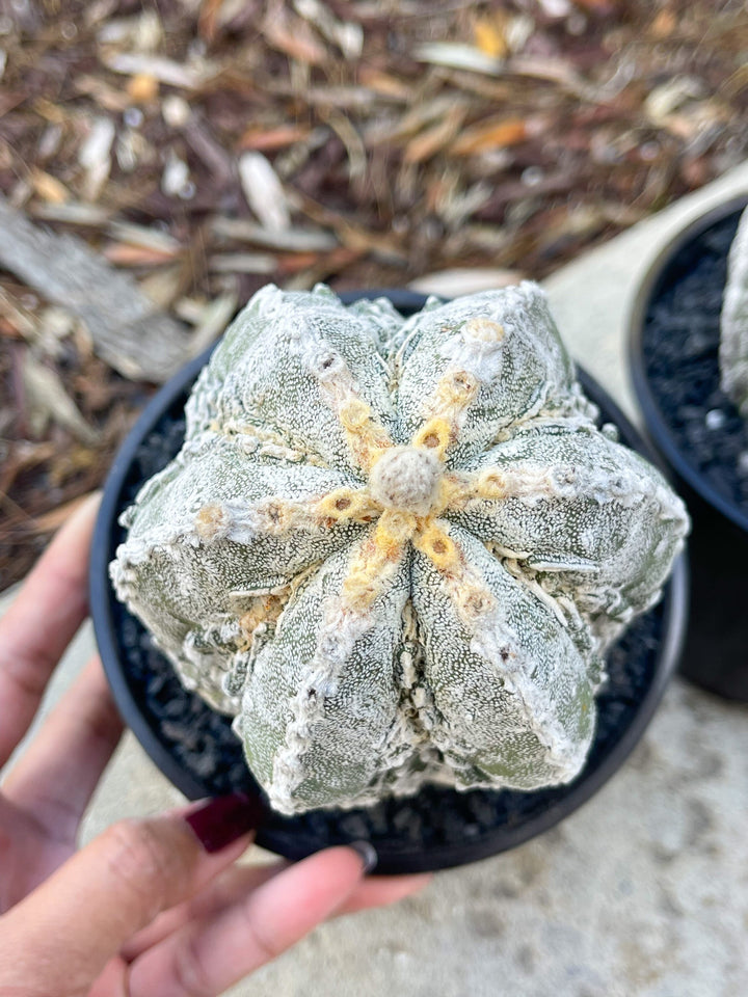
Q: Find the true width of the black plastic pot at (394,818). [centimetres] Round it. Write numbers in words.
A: Thirteen centimetres.
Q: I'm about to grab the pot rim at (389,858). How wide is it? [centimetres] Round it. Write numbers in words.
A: Fourteen centimetres.
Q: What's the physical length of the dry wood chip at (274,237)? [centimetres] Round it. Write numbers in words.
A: Four centimetres.
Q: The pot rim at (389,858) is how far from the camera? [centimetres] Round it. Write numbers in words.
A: Thirty centimetres.
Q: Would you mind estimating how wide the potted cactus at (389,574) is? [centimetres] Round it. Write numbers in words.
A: Twelve centimetres.
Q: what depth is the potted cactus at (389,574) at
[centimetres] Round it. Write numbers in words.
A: Twenty-three centimetres.
